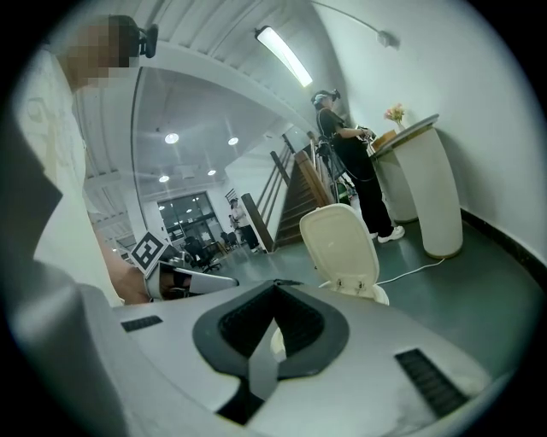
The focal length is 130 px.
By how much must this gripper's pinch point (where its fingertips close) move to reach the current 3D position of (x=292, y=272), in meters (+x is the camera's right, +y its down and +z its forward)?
(0.235, 0.632, 1.365)

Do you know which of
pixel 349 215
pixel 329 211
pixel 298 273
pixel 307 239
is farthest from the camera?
pixel 298 273

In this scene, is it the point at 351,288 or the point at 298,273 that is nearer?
the point at 351,288

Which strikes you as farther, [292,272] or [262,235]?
[262,235]

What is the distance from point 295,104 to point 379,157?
2411 mm

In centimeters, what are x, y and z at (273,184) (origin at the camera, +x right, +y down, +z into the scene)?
(-2.2, -90.0, 360.7)

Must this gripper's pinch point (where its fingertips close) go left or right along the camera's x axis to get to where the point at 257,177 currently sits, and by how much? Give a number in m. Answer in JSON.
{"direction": "left", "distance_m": 0.419}

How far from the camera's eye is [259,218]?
2696 mm

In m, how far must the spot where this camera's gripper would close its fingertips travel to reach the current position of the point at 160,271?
0.19

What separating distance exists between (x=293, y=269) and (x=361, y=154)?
1459 mm

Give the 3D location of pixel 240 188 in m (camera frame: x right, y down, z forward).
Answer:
(-0.738, -0.624, 2.770)

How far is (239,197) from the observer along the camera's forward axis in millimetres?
2694

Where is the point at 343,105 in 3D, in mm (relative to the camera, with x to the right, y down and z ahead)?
(1937, -3105, 2665)

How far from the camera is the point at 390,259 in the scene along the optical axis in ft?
2.47

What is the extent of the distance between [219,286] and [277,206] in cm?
321.1

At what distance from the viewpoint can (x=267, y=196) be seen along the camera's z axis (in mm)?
3272

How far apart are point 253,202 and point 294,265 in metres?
1.58

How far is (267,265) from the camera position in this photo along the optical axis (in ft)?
7.11

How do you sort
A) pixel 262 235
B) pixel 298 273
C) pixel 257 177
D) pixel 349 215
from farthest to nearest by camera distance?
pixel 257 177 > pixel 262 235 > pixel 298 273 > pixel 349 215

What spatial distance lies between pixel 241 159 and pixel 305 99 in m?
2.13

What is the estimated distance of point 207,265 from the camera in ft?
11.15

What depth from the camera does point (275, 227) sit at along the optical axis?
9.898 feet

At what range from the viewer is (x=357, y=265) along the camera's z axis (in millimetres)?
284

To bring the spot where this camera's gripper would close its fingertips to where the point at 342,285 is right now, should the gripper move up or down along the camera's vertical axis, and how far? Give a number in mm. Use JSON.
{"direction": "down", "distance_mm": 156}

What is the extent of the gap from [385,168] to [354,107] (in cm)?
236.2

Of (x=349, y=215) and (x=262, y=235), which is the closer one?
(x=349, y=215)

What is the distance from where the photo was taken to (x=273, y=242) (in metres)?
2.74
